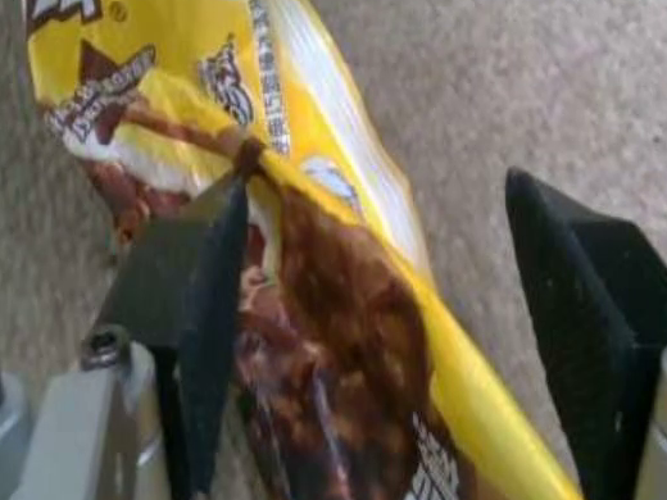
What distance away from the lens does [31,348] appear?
6.01 inches

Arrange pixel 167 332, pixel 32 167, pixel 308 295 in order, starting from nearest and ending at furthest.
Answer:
pixel 167 332 → pixel 308 295 → pixel 32 167

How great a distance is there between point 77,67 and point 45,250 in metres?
0.039

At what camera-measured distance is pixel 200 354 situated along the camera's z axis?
0.090 m

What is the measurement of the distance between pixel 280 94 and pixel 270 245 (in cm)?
3.0

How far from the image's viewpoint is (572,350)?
0.331 ft

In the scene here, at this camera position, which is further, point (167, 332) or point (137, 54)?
point (137, 54)

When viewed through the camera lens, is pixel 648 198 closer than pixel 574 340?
No

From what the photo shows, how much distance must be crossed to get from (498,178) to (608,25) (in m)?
0.067

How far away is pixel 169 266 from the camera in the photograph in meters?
0.097

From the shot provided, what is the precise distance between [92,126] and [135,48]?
0.061 ft

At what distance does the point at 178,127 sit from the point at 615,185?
0.414 feet

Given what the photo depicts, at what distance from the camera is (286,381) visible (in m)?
0.134

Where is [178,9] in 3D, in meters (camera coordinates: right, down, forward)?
(-0.039, -0.046, 0.155)

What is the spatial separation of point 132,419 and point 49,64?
0.092 m

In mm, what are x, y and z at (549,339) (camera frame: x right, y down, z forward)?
(38, 12, 112)

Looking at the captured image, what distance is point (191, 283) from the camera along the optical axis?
9.4 centimetres

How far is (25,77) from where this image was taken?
0.597ft

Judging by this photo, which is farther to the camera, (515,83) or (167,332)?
(515,83)

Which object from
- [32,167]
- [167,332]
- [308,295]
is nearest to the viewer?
[167,332]

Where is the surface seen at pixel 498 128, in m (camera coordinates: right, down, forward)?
(0.050, -0.028, 0.190)

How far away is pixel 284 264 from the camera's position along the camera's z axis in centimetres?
13.9

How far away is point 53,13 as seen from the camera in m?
0.146
